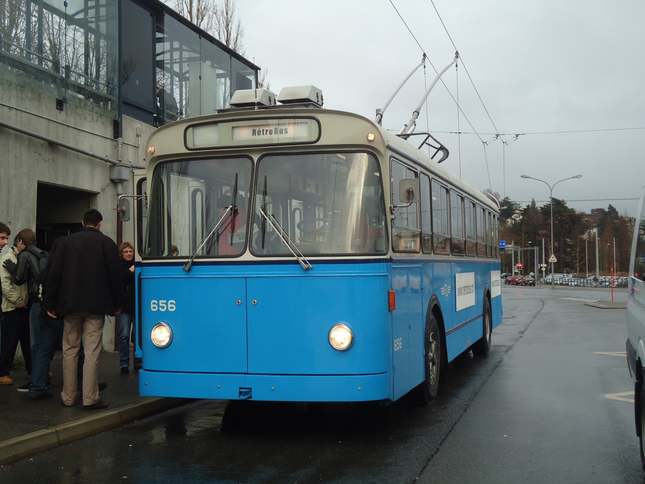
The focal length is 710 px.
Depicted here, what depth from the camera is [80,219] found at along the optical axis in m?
12.7

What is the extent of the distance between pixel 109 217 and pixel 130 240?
2.30 ft

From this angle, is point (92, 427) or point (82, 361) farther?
point (82, 361)

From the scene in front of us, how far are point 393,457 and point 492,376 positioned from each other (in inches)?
191

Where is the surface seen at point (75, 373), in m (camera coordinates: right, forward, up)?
(-2.64, 7.62, -1.41)

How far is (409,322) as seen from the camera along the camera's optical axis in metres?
6.98

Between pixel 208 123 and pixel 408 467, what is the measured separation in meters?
3.53

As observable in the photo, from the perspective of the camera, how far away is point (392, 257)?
639 centimetres

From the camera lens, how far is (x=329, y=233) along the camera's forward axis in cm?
624

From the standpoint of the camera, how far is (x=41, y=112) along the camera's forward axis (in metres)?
11.1

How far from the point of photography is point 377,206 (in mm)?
6301

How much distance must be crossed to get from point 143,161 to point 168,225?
7.80 meters

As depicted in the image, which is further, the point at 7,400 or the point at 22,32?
the point at 22,32

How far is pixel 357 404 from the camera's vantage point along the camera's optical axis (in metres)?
8.43

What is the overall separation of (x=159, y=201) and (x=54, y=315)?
69.2 inches

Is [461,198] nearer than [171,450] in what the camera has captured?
No

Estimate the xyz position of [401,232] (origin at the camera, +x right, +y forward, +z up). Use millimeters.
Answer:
(750, 6793, 95)

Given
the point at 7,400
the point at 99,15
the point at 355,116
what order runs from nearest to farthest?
1. the point at 355,116
2. the point at 7,400
3. the point at 99,15

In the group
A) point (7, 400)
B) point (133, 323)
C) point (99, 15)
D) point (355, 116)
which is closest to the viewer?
point (355, 116)

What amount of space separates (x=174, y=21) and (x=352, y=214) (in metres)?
10.9

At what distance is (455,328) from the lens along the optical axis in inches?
375

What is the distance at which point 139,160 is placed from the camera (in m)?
13.8

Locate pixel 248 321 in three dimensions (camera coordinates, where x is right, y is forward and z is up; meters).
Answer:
(-0.65, 6.32, -0.70)
